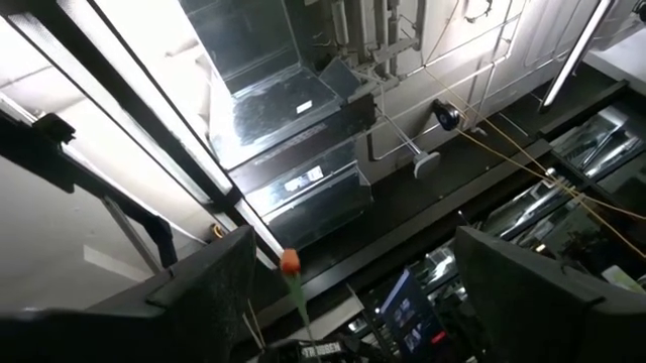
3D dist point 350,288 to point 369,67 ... 2.3 meters
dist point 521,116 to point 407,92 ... 2.0 meters
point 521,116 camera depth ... 4.3 meters
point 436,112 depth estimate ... 3.7 meters
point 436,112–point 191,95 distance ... 2.6 meters
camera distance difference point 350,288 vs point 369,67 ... 1.1 meters
